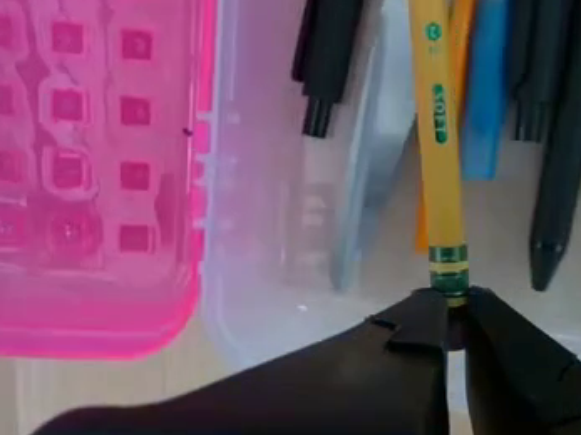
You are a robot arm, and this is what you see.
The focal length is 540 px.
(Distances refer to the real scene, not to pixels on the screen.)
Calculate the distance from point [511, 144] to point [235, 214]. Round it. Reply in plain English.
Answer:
The direct distance between point [511, 144] and point [235, 214] works out to 8 centimetres.
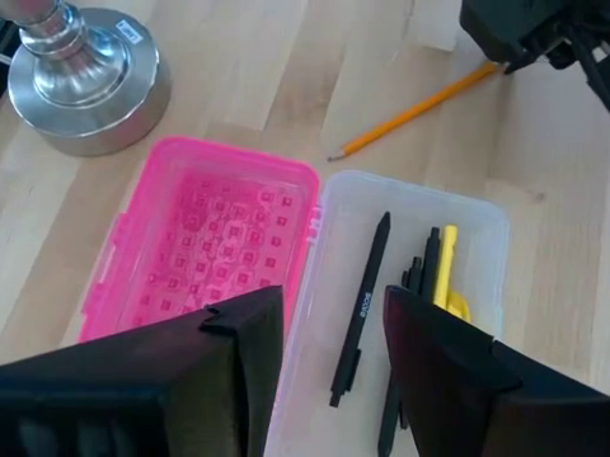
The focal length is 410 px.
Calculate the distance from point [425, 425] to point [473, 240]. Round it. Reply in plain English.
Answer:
The direct distance between point [425, 425] and point [473, 240] works out to 27 centimetres.
